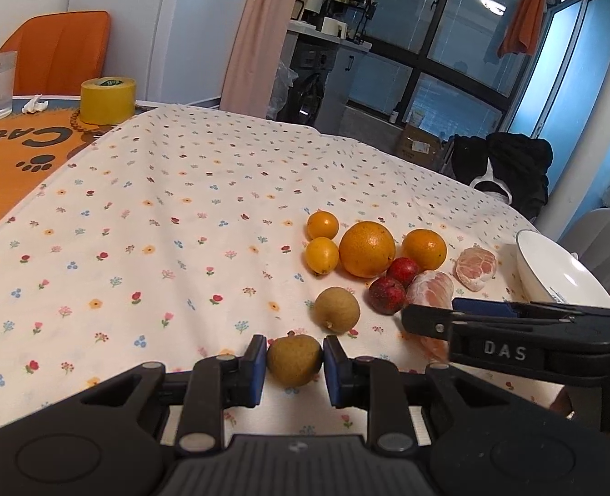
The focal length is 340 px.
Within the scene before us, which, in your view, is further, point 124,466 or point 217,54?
point 217,54

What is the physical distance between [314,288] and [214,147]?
23.0cm

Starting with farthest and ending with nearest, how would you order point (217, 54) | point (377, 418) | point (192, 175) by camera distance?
point (217, 54) → point (192, 175) → point (377, 418)

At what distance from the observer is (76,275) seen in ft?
0.57

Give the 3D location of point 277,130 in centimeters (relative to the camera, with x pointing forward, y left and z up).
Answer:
(48.0, 4.0, 17.4)

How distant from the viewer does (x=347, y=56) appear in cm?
209.4

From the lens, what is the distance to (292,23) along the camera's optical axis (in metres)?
1.31

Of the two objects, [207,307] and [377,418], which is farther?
[207,307]

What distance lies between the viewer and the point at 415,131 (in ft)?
7.88

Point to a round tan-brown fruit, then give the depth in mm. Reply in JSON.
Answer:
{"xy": [294, 360], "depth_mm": 140}

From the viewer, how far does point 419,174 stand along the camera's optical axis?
508 mm

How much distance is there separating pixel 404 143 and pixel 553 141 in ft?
3.83

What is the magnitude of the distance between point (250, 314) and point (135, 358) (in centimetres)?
7.2

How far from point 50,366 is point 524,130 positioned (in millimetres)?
2436

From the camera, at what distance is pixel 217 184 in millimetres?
300

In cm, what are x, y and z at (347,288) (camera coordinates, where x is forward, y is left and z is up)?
(24.0, -3.0, -2.9)

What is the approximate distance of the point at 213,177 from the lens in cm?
31.0

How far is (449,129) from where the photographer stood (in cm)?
255.6
